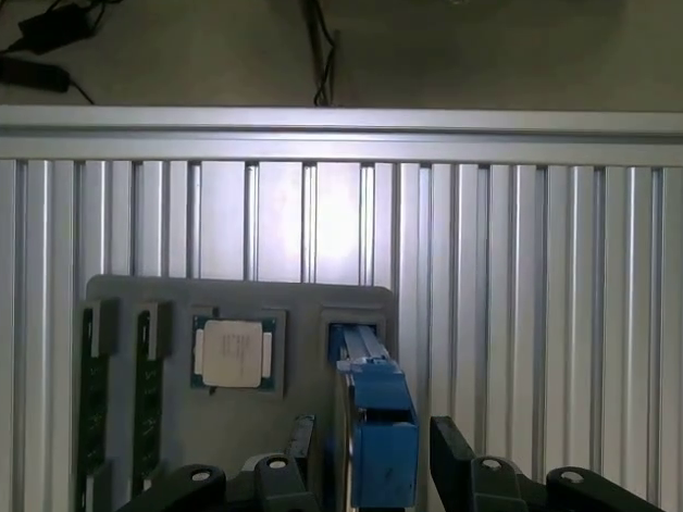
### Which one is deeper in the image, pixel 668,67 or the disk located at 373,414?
Pixel 668,67

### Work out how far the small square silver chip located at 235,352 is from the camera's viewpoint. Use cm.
Approx. 27.0 centimetres

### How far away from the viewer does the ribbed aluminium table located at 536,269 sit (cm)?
Approx. 29.4 centimetres

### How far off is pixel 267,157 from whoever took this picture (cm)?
Approx. 29.1 centimetres

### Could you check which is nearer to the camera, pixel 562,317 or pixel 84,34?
Pixel 562,317

